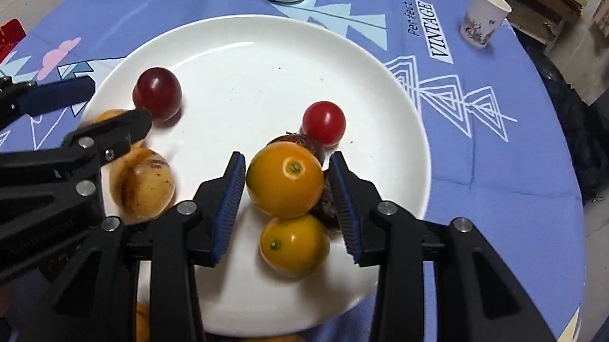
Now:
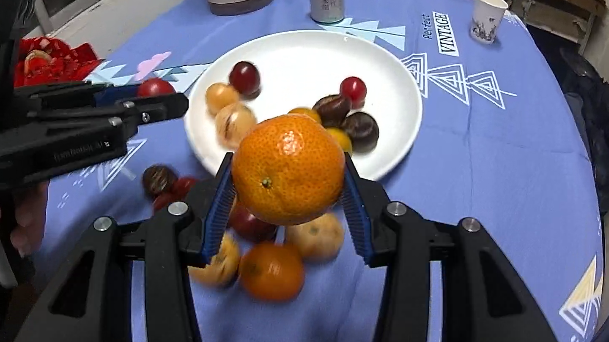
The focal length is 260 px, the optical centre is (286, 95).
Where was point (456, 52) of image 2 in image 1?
[449, 58]
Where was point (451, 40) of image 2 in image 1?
[442, 40]
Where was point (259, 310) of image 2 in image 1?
out of view
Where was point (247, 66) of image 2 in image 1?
[159, 78]
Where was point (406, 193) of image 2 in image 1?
hidden
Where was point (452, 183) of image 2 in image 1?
hidden
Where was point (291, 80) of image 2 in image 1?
[229, 95]
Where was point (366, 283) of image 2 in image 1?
out of view
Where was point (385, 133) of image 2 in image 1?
hidden
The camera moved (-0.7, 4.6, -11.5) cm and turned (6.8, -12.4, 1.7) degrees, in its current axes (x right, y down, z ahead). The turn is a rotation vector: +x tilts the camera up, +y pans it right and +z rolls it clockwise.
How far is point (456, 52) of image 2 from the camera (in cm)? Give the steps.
Match in image 1: (449, 58)
Lens distortion: too large to triangulate
Depth by eye ≈ 36.0 cm
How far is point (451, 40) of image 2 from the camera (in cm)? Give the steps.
Match in image 1: (442, 40)
Lens distortion: too large to triangulate
Depth by eye ≈ 38.8 cm
